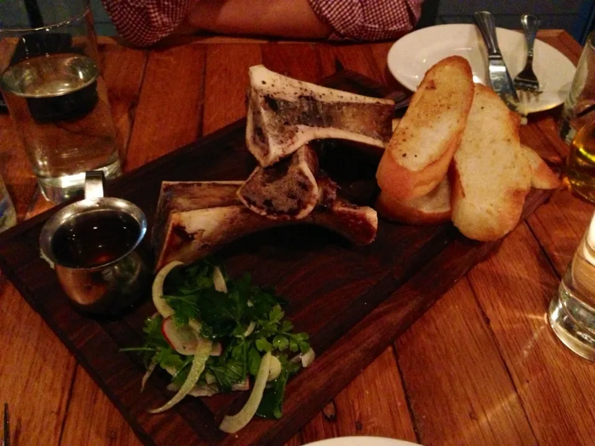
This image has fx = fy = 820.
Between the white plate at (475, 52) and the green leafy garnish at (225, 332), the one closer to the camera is the green leafy garnish.
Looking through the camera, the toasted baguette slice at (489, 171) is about 55.4 cm away.
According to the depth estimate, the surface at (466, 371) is 48.9 cm from the camera.
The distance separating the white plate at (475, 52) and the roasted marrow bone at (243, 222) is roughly 35.9 cm.
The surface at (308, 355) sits 47.4 cm from the camera.
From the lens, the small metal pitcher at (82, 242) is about 49.3 cm away.
